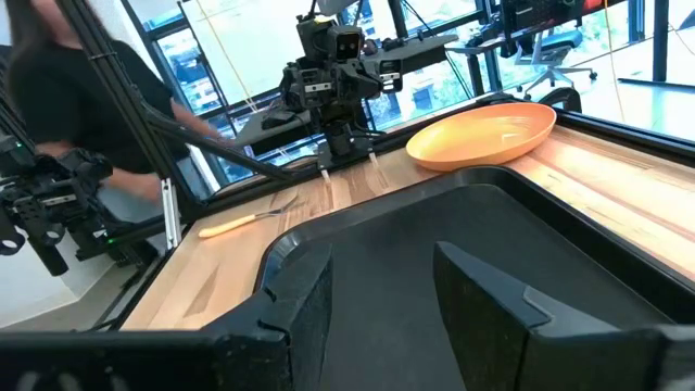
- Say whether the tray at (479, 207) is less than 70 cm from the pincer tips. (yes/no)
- Yes
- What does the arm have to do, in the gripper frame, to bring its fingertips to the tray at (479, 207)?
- Right 14.9 cm, then down 11.6 cm, then forward 32.0 cm
